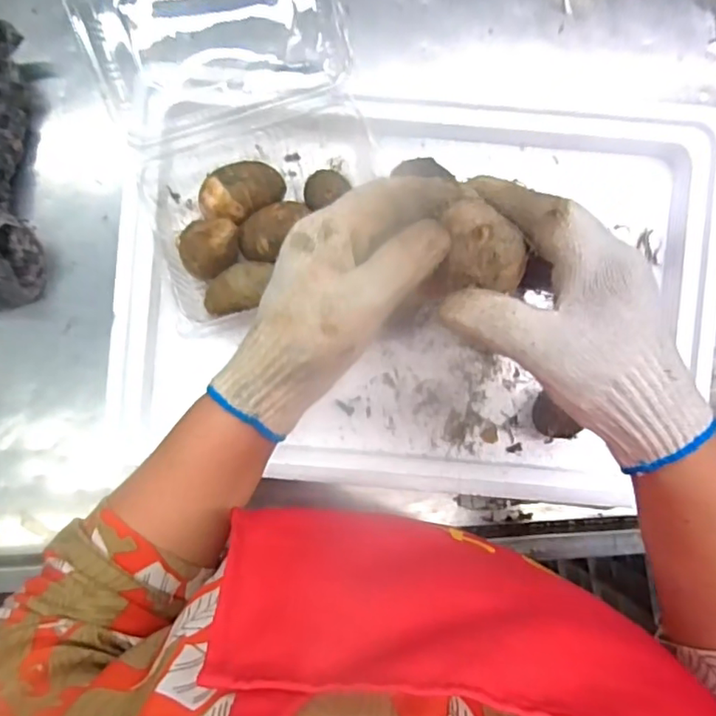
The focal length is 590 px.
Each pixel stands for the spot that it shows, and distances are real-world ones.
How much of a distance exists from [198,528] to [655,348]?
241 millimetres

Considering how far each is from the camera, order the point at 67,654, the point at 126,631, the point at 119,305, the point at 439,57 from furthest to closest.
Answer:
the point at 439,57 → the point at 119,305 → the point at 126,631 → the point at 67,654

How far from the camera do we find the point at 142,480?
0.306 m

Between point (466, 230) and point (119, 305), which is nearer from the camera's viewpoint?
point (466, 230)

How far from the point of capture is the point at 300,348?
290mm

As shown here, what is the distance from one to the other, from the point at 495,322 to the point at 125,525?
0.707 ft

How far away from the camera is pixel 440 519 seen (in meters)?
0.478

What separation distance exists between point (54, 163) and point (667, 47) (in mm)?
506

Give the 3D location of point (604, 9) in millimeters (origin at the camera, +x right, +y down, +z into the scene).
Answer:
(193, -272, 518)

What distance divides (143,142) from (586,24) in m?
0.361

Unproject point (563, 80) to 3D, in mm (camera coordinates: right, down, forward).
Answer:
(160, -216, 507)

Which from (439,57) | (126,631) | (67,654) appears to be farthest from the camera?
(439,57)

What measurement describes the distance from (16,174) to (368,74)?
0.295 metres

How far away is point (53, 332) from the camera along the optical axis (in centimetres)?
47.4

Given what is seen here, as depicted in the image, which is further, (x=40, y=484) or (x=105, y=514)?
(x=40, y=484)

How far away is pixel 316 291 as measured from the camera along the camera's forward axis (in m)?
0.290

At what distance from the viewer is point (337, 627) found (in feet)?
0.681

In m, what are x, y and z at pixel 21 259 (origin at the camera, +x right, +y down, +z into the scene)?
(-0.263, -0.074, 0.451)

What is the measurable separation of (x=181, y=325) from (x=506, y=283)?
0.222m

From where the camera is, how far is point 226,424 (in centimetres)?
29.6

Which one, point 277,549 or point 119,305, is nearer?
point 277,549

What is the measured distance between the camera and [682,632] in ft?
1.017

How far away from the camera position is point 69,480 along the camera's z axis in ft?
1.527
